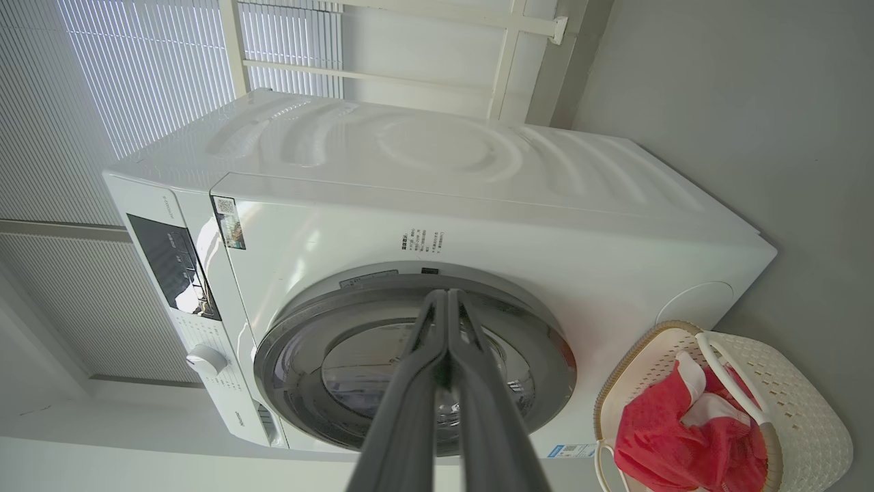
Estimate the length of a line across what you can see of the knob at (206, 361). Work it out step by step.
Physical size ≈ 5.7 cm
Opposite edges: (192, 349), (219, 372)
Size in pixels = √((219 - 192)² + (372 - 349)²) = 35 px
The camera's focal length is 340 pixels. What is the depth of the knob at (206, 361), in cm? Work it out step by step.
Distance from the camera = focal length · physical size / size in pixels = 340 · 5.7 / 35 = 55.4 cm
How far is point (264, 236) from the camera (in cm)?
39.2
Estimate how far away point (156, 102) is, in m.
1.171
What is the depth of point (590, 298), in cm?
44.5
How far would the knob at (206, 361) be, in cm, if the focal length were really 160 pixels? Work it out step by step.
Distance from the camera = focal length · physical size / size in pixels = 160 · 5.7 / 35 = 26.1 cm
